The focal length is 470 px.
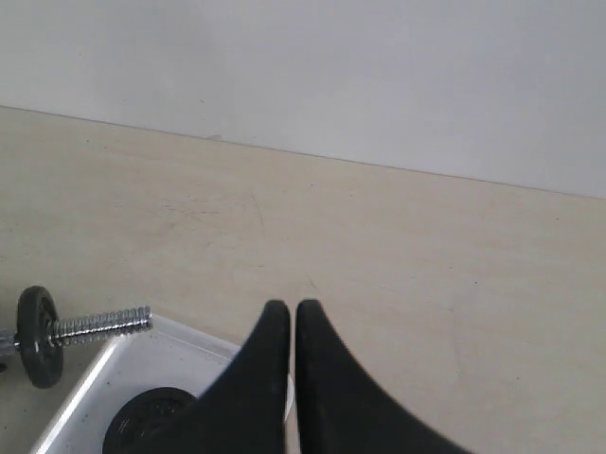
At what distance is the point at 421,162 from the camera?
66.0cm

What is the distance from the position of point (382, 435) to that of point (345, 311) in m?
0.461

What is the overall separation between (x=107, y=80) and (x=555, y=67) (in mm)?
572

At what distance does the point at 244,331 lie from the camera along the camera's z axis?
494 mm

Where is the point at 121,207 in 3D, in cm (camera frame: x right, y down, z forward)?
(-23.3, 0.2, 60.6)

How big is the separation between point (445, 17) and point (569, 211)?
1.051ft

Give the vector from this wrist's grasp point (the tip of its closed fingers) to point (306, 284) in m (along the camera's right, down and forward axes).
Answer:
(0.006, 0.058, 0.417)

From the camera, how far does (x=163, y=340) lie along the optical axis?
0.482 m

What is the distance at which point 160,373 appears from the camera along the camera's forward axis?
18.07 inches

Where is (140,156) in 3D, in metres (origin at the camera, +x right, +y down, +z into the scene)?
(-0.232, -0.072, 0.675)

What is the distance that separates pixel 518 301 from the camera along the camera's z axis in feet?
1.750

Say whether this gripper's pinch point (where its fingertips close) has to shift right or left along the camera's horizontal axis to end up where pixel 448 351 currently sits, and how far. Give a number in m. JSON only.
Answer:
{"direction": "right", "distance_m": 0.153}

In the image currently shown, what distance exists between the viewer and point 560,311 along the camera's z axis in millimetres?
526

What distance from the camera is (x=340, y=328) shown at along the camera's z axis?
50.0cm

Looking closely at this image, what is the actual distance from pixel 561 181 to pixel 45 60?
0.727m

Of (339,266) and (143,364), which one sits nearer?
(143,364)

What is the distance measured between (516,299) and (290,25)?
1.338ft

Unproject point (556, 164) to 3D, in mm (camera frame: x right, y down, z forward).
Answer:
(334, -55, 618)

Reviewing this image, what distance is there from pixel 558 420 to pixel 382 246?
0.248 meters

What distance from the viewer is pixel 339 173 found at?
2.189ft

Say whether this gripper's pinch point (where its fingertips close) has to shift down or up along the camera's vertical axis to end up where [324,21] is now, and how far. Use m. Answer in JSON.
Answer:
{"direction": "up", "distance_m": 0.242}

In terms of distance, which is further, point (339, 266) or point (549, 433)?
point (339, 266)

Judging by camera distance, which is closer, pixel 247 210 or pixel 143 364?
pixel 143 364

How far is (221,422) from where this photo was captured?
66 mm

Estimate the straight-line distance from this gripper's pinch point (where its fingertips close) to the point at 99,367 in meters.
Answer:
0.404
